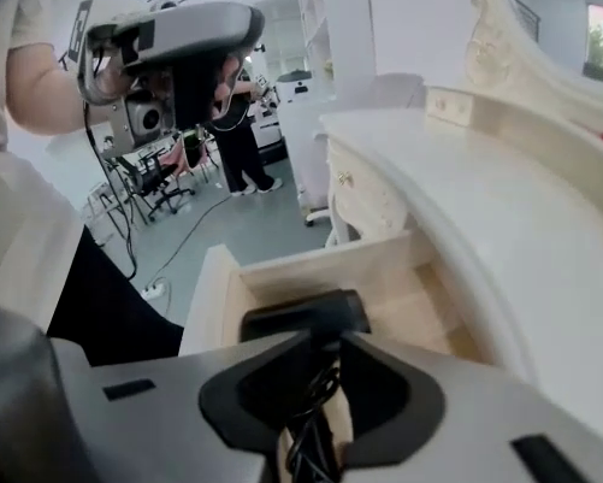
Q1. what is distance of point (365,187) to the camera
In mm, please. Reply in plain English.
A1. In this image, the depth of point (365,187) is roughly 299 mm.

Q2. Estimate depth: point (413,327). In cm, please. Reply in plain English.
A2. The distance from the camera to point (413,327) is 17.9 cm.

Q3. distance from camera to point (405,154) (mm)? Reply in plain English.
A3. The distance between the lens and point (405,154) is 221 mm.

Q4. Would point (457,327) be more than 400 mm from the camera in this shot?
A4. no

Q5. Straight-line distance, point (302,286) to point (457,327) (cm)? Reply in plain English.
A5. Point (302,286) and point (457,327) sit about 19.9 cm from each other.

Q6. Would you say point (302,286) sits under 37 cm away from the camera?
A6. yes

